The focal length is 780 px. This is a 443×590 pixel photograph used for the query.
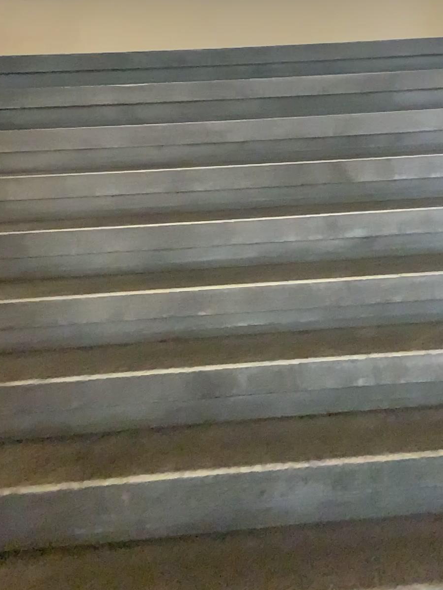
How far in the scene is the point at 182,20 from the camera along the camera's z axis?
12.5 feet

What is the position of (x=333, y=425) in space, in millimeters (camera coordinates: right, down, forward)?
(298, 345, 2079)

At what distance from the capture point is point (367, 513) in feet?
6.36

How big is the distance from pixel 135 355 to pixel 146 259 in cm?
40

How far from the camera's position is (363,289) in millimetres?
2453

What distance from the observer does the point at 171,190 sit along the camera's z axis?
2.87 meters

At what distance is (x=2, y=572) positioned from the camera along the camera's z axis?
182 cm

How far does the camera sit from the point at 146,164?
9.97ft

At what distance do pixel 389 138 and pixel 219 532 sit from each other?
67.4 inches

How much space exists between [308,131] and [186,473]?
1.65m

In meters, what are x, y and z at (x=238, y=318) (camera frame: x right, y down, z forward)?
(0.05, 0.07, 2.36)

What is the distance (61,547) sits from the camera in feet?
6.36

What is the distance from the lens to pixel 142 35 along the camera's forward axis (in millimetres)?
3756

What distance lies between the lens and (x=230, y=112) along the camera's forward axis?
10.8 ft

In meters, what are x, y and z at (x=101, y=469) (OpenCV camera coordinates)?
(-0.29, 0.42, 1.95)

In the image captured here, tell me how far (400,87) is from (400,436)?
1.83 metres

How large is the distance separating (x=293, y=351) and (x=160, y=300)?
452 millimetres
